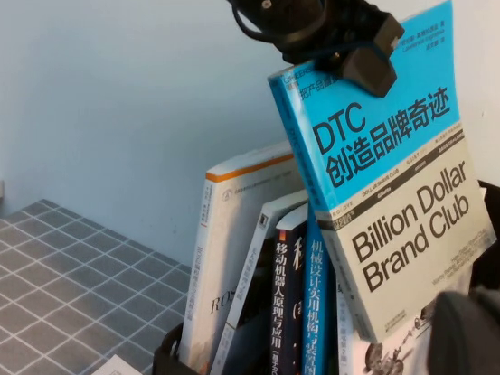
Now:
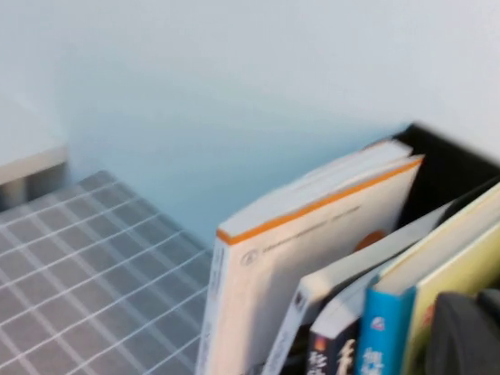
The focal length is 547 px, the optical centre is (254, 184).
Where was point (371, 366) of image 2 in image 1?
[315, 253]
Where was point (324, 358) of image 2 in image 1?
[285, 246]
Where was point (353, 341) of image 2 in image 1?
[301, 238]
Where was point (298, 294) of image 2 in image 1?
[262, 215]
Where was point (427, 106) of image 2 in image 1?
hidden
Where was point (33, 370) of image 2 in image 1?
[27, 344]
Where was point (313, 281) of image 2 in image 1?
[271, 205]
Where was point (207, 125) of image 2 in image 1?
[152, 142]
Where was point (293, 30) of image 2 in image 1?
[223, 60]
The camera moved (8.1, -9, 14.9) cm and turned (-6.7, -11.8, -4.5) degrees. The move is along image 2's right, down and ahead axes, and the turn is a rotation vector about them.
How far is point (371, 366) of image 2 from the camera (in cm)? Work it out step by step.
Match in image 1: (315, 253)
Lens distortion: small
Corrected for the turn = (315, 253) rotated by (6.7, 11.8, 4.5) degrees = (429, 199)
Parallax in y = 199 − 366 = -167 px
Pixels from centre = 199 − 184 = 15 px
Depth = (focal length × move down − pixels from centre × move ahead) ÷ parallax = (547 × (-9) − 15 × 14.9) ÷ (-167) = (-4923 − 223.5) ÷ (-167) = -5146.5 ÷ (-167) = 30.8 cm
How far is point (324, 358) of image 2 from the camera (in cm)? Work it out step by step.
Match in image 1: (285, 246)
Lens distortion: small
Corrected for the turn = (285, 246) rotated by (6.7, 11.8, 4.5) degrees = (398, 189)
Parallax in y = 189 − 358 = -169 px
Pixels from centre = 189 − 184 = 5 px
Depth = (focal length × move down − pixels from centre × move ahead) ÷ parallax = (547 × (-9) − 5 × 14.9) ÷ (-169) = (-4923 − 74.5) ÷ (-169) = -4997.5 ÷ (-169) = 29.6 cm
